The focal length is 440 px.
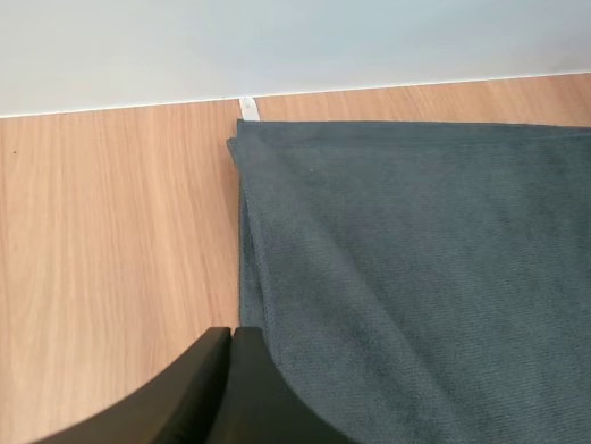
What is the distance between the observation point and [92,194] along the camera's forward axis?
27.4cm

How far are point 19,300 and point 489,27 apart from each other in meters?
0.347

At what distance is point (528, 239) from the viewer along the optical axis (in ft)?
1.044

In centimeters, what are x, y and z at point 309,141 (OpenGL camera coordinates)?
(1.0, 5.8, -31.8)

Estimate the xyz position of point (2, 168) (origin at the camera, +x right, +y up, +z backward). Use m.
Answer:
(-0.183, 0.033, -0.269)

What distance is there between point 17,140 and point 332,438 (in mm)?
295

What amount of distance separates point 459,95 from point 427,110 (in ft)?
0.115

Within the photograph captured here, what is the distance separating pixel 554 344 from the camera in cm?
29.2

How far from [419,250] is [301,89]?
0.473 ft

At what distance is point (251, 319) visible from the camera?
0.262m

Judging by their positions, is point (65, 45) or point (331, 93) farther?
point (331, 93)

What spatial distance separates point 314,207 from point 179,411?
9.08 inches

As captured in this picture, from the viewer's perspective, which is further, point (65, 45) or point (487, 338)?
point (487, 338)

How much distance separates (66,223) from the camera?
26.4cm

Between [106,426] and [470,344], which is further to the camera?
[470,344]

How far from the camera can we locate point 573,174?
34.8 cm

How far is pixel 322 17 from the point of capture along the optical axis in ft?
0.867

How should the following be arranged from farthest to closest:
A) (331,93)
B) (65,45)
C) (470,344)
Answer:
(331,93), (470,344), (65,45)

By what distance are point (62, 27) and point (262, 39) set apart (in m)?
0.110

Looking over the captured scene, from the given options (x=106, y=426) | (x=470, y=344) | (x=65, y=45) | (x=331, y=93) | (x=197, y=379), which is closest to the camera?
(x=106, y=426)

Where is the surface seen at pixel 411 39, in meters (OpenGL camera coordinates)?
(0.078, 0.123, -0.302)

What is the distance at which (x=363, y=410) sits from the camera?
0.837 feet

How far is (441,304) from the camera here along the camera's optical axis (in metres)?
0.287
